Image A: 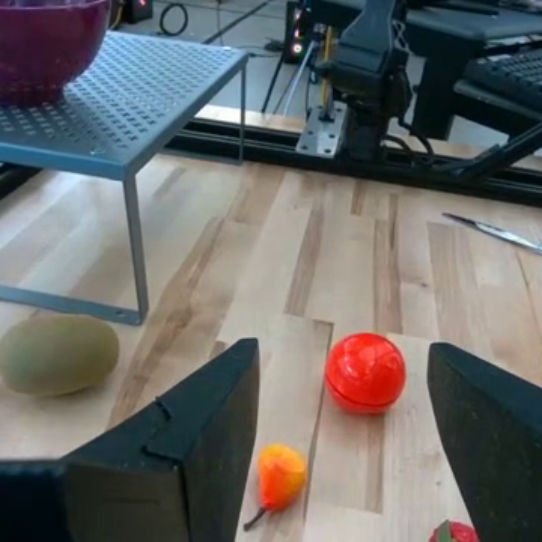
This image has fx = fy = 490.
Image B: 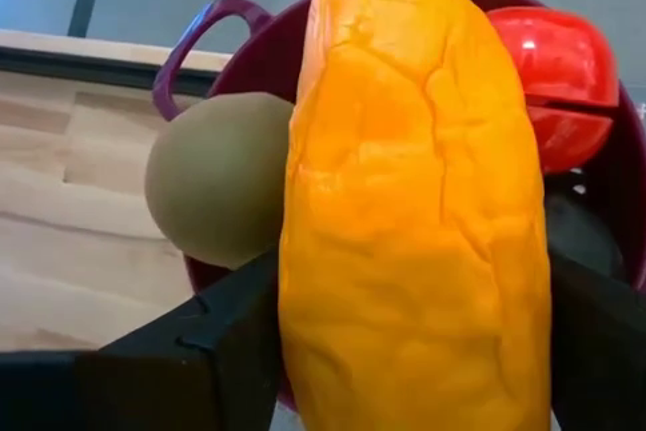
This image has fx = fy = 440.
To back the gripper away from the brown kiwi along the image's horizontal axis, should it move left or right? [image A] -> right
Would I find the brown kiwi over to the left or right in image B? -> left
